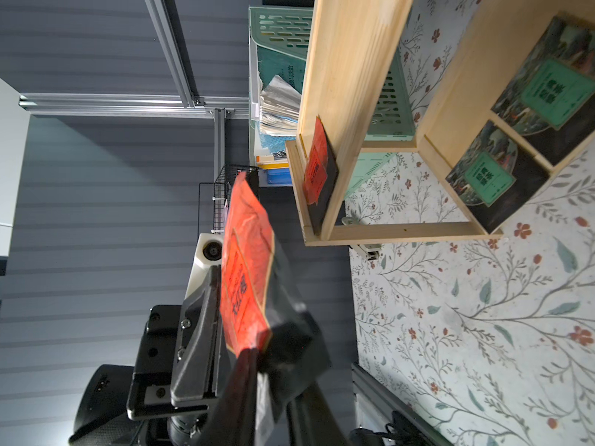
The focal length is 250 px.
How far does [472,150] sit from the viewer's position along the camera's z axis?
0.31 m

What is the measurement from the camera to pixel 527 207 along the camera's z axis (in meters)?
0.29

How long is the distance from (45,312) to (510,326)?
94.3cm

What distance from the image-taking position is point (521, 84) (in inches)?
10.22

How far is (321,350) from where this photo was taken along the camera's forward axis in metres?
0.08

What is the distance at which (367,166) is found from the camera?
54.9cm

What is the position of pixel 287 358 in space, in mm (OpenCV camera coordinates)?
(-4, 41, 82)

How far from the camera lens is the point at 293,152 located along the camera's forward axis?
14.15 inches

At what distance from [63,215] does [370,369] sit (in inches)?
35.18

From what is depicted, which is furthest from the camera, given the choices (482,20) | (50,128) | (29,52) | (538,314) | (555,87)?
(50,128)

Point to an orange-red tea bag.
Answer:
(248,262)

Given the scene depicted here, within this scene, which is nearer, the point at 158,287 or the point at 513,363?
the point at 513,363

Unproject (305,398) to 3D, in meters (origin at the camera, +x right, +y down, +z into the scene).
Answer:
(0.002, 0.044, 0.069)

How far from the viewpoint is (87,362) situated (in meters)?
0.59

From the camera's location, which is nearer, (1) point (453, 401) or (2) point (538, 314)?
(2) point (538, 314)

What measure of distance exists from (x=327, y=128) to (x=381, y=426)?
0.62 meters

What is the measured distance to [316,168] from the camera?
264 mm

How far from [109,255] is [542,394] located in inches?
33.36
